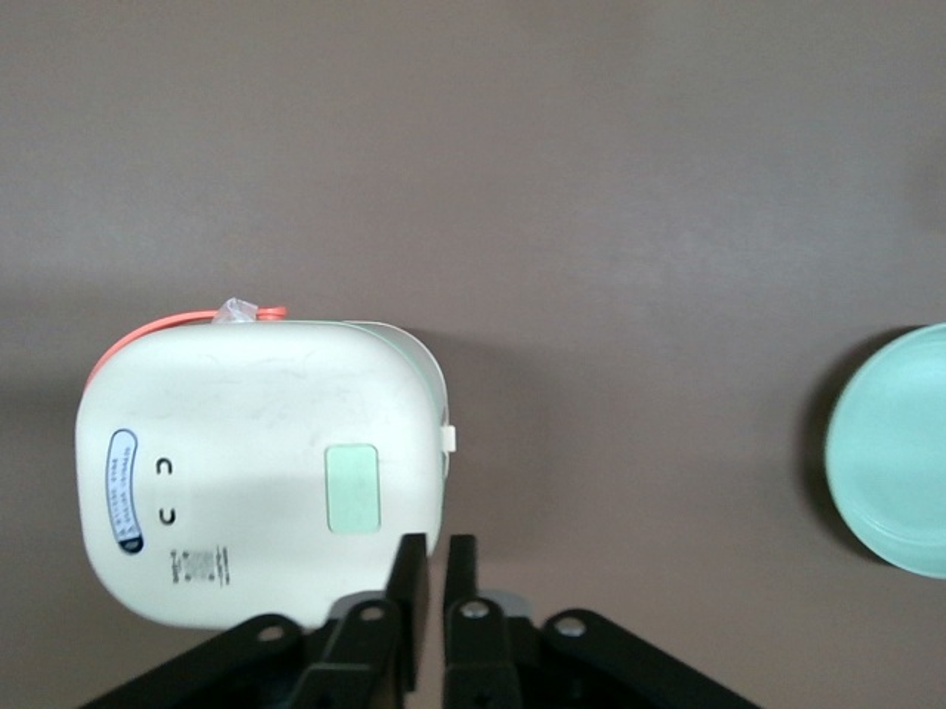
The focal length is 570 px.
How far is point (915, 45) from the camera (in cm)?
43.0
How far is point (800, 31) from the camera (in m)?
0.43
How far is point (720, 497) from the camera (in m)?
0.46
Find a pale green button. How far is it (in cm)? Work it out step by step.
Location: (352, 489)
Edge pixels: (350, 443), (354, 533)
Size in the image = sqrt((354 - 350)^2 + (533 - 443)^2) = 90 px
True size: about 4.6 cm
Depth = focal length * true size / size in the image = 570 * 4.6 / 90 = 29.1 cm
